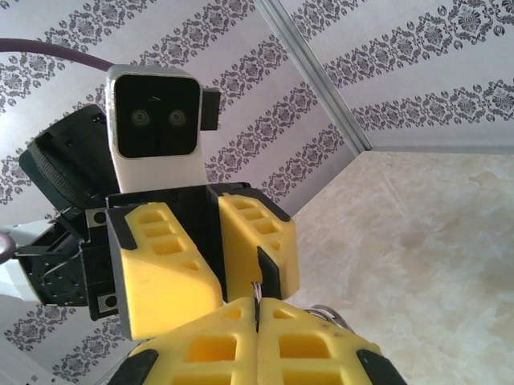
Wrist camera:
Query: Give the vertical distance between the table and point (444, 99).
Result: Its height is 90 millimeters.
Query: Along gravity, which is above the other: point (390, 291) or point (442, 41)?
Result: It's point (442, 41).
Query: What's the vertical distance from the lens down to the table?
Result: It's 331 millimeters up.
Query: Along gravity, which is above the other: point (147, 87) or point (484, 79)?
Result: It's point (147, 87).
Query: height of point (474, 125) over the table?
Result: Its height is 31 millimeters.
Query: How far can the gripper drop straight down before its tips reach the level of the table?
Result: The tips are 276 millimeters up.
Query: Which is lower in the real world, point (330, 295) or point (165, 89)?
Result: It's point (330, 295).
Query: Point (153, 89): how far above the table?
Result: Its height is 354 millimeters.
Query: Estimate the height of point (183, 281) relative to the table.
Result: It's 293 millimeters up.
